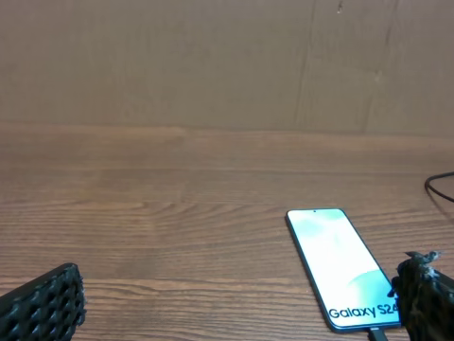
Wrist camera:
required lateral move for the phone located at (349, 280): right
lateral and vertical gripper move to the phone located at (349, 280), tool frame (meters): right 0.114, then down 0.152
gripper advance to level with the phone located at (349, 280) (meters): 0.148
